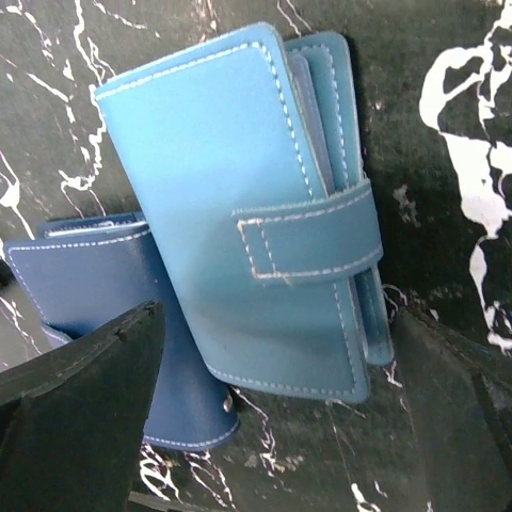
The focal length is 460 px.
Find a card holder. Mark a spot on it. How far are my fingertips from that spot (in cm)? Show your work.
Where the fingertips would meet: at (276, 315), depth ≈ 14.9 cm
Card holder: at (230, 117), depth ≈ 11.1 cm
Forward = object depth - fingertip depth = 11.1 - 14.9 = -3.8 cm
Right of the fingertips ≈ -1.0 cm
Down from the fingertips ≈ -5.2 cm
Total distance = √(forward² + right² + down²) = √((-3.8)² + (-1.0)² + (-5.2)²) = 6.5 cm
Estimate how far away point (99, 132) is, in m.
0.17
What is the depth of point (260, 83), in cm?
10.3
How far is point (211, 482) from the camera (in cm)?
25.7
